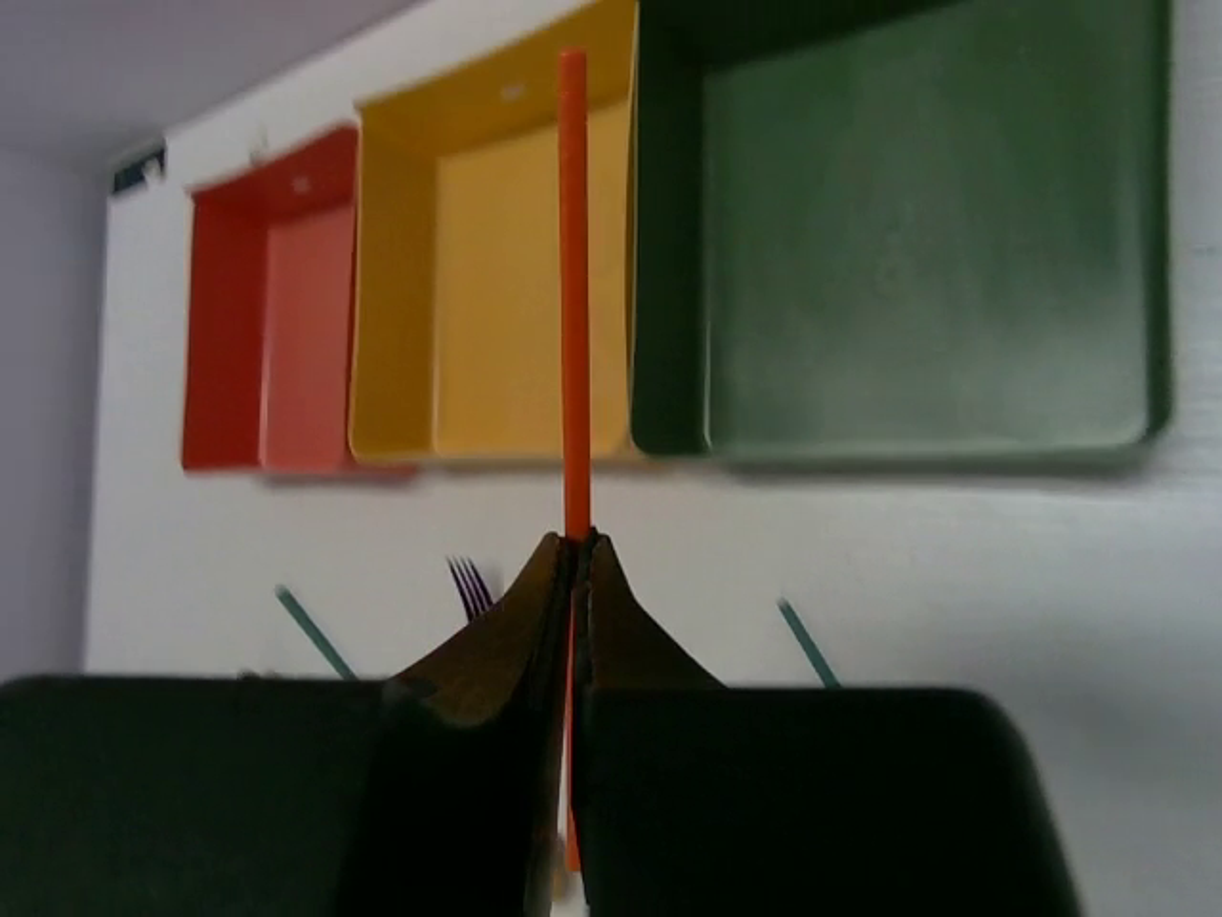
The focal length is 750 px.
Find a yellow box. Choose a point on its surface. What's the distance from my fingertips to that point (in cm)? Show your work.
Where the fingertips would meet: at (579, 553), depth ~ 14.9 cm
Yellow box: at (455, 342), depth ~ 44.8 cm
Forward = object depth - fingertip depth = 44.8 - 14.9 = 29.9 cm
Right of the fingertips ~ -8.7 cm
Down from the fingertips ~ -9.3 cm
Distance = sqrt(forward**2 + right**2 + down**2) = sqrt(29.9**2 + (-8.7)**2 + (-9.3)**2) = 32.5 cm
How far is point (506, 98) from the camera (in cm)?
39.4
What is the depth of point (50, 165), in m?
0.726
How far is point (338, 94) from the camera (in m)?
0.531
